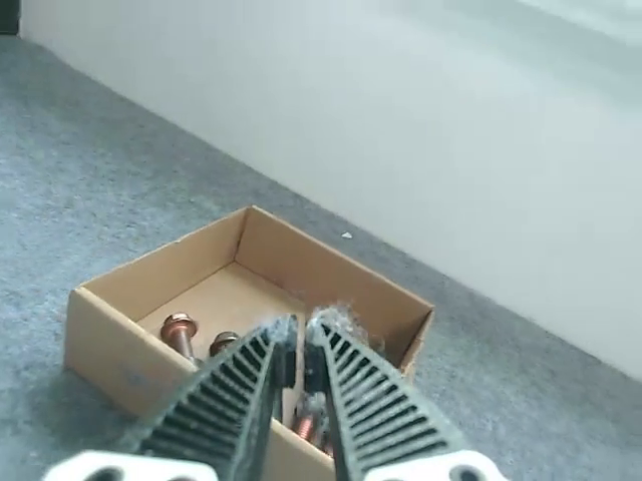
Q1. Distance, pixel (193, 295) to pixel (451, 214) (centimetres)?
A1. approx. 25.4cm

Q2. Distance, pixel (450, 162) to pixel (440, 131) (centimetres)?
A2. approx. 3.0cm

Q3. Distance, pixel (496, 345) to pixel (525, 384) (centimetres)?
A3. approx. 4.0cm

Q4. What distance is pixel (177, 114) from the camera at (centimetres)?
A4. approx. 54.3cm

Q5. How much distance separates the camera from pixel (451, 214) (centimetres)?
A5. approx. 43.6cm

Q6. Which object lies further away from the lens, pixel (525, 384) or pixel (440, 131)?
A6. pixel (440, 131)

